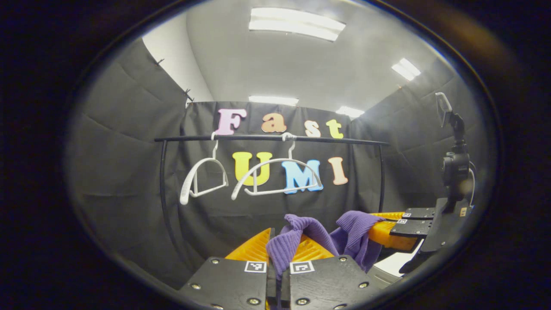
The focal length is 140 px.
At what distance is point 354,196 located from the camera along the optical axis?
103.0 centimetres

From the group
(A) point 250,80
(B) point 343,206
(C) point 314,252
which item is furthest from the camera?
(A) point 250,80

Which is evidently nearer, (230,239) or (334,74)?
(230,239)

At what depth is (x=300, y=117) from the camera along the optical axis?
1.281 metres

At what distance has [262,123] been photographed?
127.3 cm

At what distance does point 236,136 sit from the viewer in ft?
1.393

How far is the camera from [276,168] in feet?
3.629

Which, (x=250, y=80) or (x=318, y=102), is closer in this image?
(x=250, y=80)

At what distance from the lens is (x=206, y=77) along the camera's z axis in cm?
212.7

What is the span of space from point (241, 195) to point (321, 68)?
258.9 centimetres

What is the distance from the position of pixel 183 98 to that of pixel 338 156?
167.3cm

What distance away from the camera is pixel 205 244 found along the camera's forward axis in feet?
2.451

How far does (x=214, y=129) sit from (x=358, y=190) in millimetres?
1447

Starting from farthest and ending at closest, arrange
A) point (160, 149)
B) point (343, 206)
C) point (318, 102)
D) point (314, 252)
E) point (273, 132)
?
point (318, 102) > point (273, 132) > point (343, 206) > point (160, 149) > point (314, 252)

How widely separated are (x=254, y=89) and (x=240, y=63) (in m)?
0.875

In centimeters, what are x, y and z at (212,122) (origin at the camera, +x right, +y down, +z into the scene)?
(-59.4, -37.1, 117.1)

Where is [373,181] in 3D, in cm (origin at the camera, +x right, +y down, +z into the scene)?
(93.6, 26.0, 105.1)

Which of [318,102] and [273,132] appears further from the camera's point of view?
[318,102]

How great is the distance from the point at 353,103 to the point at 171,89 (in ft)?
11.632

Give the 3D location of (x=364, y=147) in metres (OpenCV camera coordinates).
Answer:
(0.892, -0.103, 1.168)

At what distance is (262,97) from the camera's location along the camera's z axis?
3.012 metres

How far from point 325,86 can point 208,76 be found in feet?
8.048

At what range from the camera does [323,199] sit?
3.276 feet
